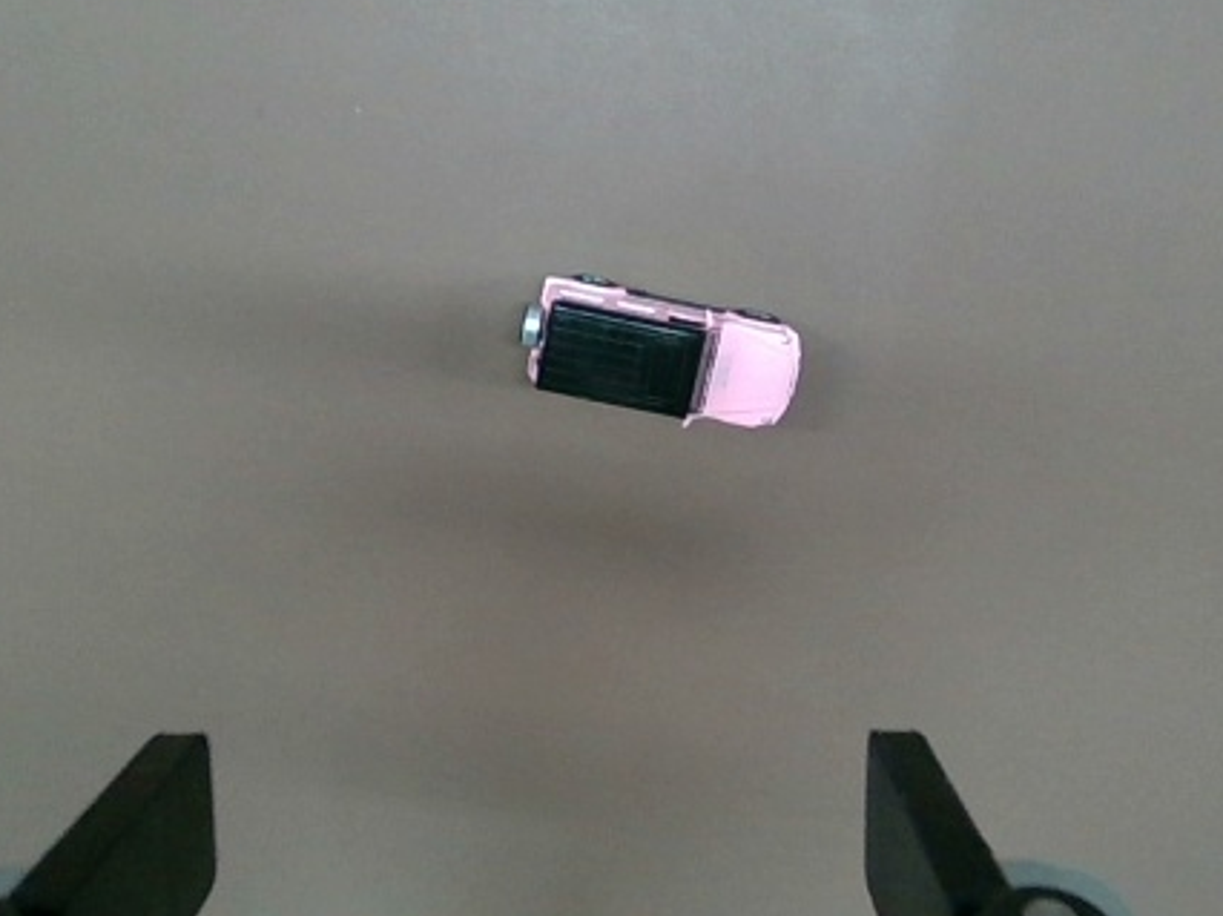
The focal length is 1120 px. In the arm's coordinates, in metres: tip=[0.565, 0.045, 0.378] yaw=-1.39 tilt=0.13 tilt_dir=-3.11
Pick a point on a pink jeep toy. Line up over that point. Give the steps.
Pink jeep toy: pixel (607, 343)
Spot straight below the gripper: (602, 308)
Gap right in the image ≈ 0.002 m
Gap up in the image ≈ -0.015 m
Image right, in the arm's axes = (cos(yaw), sin(yaw)) = (cos(-1.39), sin(-1.39)) = (0.180, -0.984)
Image up, in the arm's axes = (-sin(yaw), cos(yaw)) = (0.984, 0.180)
Move = gap right × image right + gap up × image up = 0.002 × (0.180, -0.984) + (-0.015) × (0.984, 0.180) = (-0.014, -0.005) m
Target = tip + move = (0.565, 0.045) + (-0.014, -0.005) = (0.551, 0.040) m
Length of the move = √((-0.014)² + (-0.005)²) = 0.015 m
Already lined up (within 0.02 m)? 0.015 < 0.02, so yes
